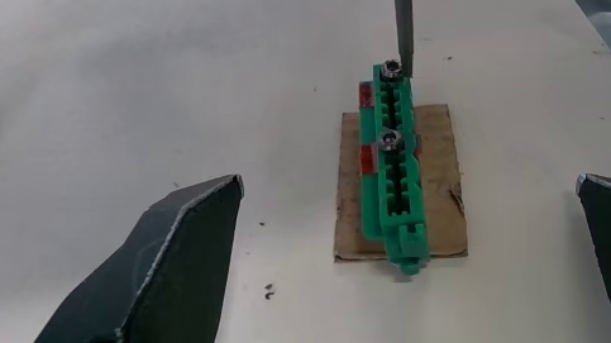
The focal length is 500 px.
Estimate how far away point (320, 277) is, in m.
0.106
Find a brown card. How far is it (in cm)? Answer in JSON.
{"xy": [433, 123], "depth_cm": 12.6}
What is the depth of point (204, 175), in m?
0.125
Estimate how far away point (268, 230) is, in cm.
11.4
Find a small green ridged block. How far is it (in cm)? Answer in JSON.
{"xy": [394, 219], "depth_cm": 9.9}
